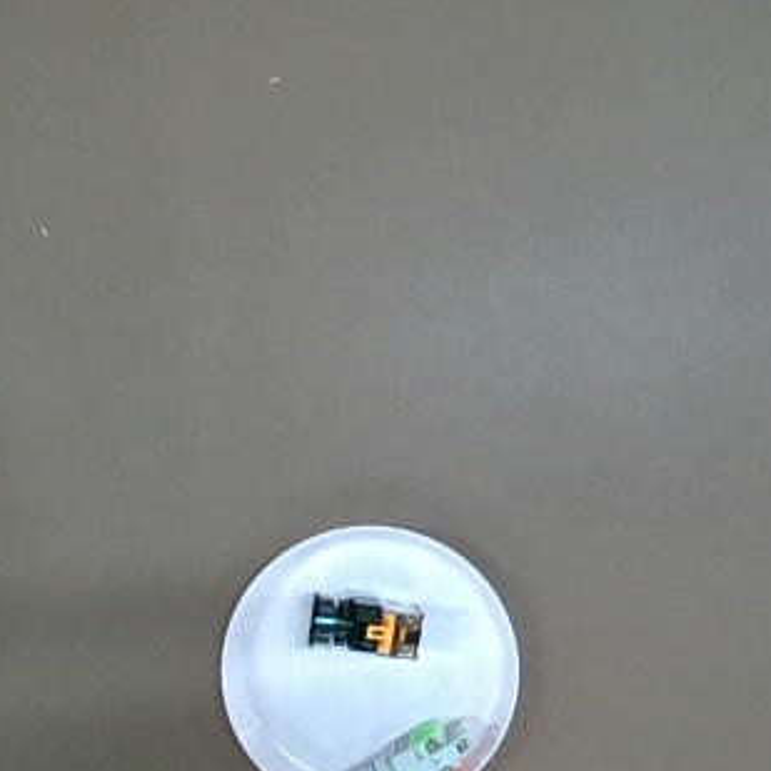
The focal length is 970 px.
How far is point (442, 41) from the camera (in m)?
0.58
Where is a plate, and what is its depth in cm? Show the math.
Location: (318, 709)
Opposite edges: (223, 672), (517, 672)
Size in the image = 517 - 223 = 294 px
Real size ~ 18.4 cm
Depth = focal length * real size / size in the image = 970 * 18.4 / 294 = 60.7 cm
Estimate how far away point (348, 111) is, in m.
0.59
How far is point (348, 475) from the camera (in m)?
0.61
